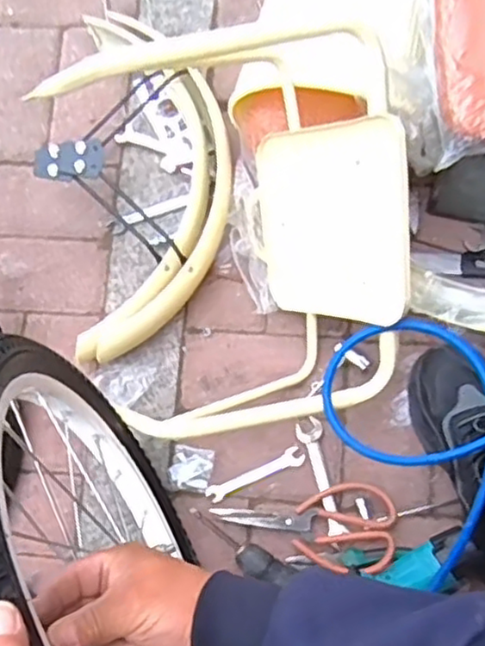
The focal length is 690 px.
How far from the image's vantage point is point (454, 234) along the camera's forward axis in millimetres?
869

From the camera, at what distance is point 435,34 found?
27.94 inches

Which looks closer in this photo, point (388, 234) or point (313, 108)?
point (388, 234)

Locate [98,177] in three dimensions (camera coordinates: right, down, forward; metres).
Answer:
(-0.166, -0.163, 0.811)

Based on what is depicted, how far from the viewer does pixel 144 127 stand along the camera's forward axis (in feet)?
2.972

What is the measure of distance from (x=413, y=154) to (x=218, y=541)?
1.530 feet

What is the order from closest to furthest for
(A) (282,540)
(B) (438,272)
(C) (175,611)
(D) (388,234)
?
(C) (175,611) < (D) (388,234) < (A) (282,540) < (B) (438,272)

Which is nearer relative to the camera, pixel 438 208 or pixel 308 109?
pixel 308 109

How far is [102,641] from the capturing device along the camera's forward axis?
40.1 cm

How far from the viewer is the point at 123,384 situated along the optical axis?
2.671 ft

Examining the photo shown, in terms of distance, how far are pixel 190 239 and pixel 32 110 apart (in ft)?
0.948

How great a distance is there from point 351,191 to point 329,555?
0.381m

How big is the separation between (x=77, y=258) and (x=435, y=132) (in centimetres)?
42.6

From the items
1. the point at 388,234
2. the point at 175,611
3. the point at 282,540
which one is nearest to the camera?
the point at 175,611

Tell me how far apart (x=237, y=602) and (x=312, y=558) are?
0.355 meters

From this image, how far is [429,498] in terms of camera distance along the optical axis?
777mm

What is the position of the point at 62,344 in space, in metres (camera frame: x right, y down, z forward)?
(-0.221, 0.027, 0.836)

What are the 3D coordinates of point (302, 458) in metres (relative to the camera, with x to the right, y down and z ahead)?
(0.069, 0.158, 0.790)

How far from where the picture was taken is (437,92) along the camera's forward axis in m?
0.706

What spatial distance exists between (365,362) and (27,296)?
0.417 meters

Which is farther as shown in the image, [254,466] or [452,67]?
[254,466]

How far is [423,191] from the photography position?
881 mm

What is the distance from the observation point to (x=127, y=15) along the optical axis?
935 millimetres
